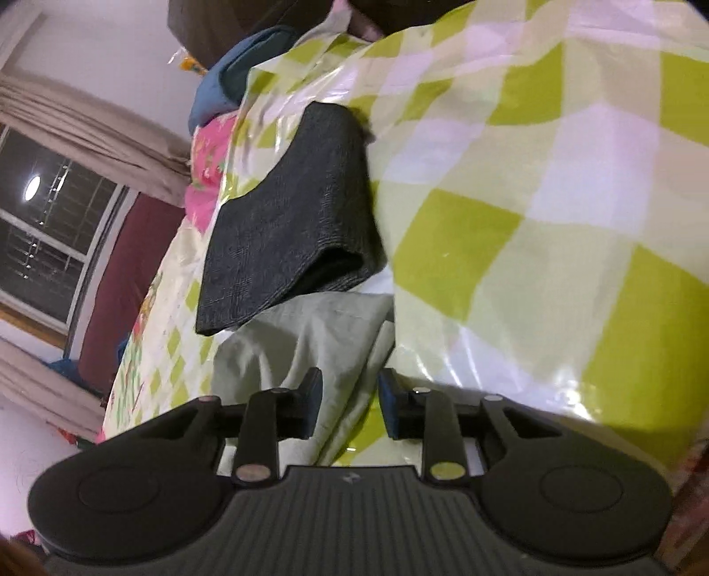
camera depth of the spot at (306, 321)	21 centimetres
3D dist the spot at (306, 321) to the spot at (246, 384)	6 centimetres
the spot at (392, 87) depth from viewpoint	28 centimetres
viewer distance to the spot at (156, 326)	76 centimetres
